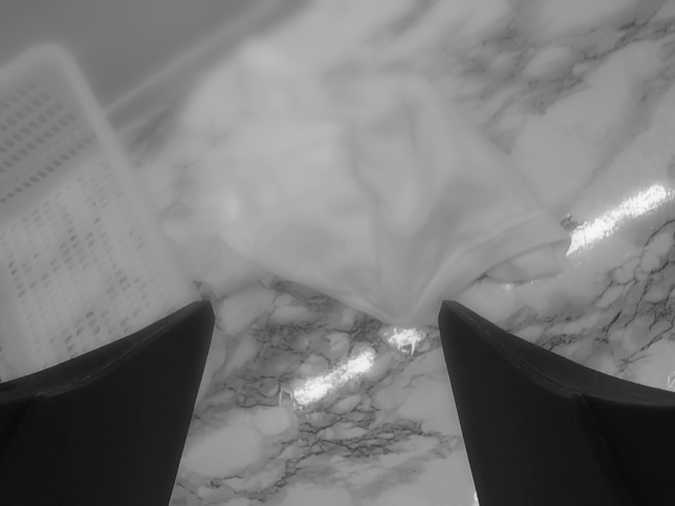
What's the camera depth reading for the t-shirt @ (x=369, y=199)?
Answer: That's 307 mm.
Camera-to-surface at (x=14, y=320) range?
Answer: It's roughly 424 mm from the lens.
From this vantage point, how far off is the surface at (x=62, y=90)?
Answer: The depth is 383 mm.
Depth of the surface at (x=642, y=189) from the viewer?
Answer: Maybe 321 mm.
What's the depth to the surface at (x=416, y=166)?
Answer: Somewhere near 304 mm.
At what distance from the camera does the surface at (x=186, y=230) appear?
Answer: The surface at (x=186, y=230) sits about 383 mm away.
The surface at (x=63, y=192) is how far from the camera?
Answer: That's 447 mm.
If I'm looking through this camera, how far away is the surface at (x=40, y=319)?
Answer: Approximately 420 mm.
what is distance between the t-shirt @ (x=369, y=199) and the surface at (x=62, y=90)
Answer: Best guess: 314 mm.
